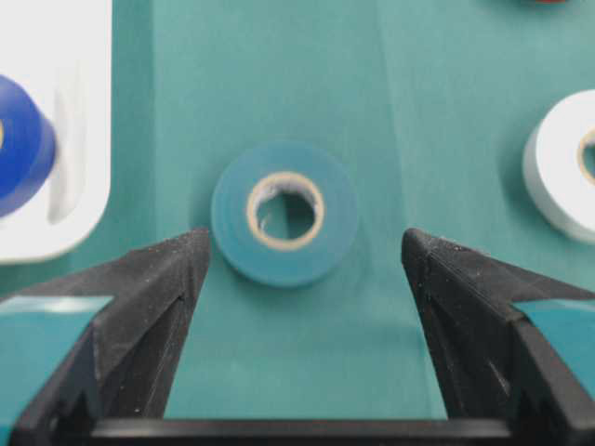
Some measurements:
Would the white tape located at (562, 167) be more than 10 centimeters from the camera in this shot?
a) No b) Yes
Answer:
b
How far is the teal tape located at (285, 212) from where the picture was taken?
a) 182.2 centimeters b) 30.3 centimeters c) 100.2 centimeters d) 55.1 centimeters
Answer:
b
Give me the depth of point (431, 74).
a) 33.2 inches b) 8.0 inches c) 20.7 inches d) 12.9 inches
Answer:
d
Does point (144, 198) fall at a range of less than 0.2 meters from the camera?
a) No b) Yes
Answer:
a
